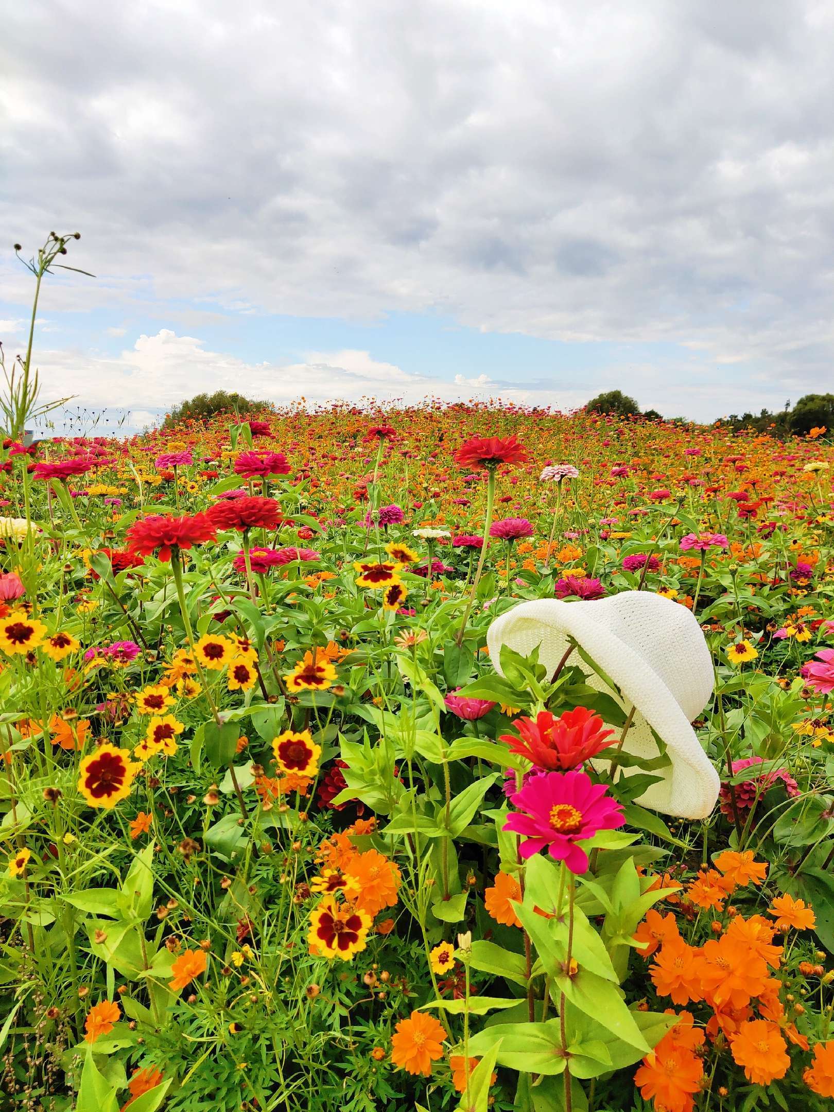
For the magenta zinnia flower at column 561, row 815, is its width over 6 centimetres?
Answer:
Yes.
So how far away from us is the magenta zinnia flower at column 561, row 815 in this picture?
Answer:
I'd say 58.3 centimetres.
